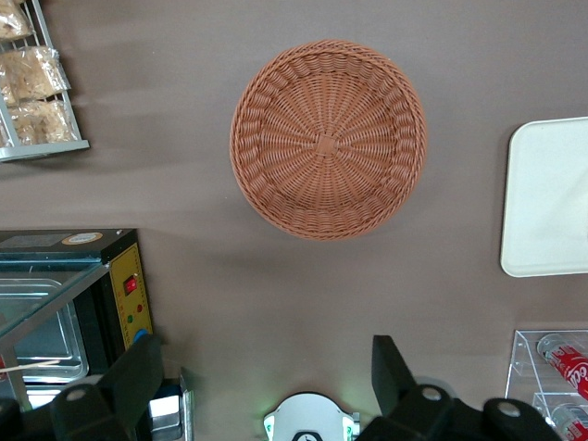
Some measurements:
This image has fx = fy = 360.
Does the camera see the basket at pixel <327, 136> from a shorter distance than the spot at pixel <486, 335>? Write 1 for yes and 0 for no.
1
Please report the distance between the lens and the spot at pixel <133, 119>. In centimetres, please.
59.7
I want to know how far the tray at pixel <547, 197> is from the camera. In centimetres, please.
59.3
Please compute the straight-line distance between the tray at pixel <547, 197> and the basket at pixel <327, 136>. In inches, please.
15.1
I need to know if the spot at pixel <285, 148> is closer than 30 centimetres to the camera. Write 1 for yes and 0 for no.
0
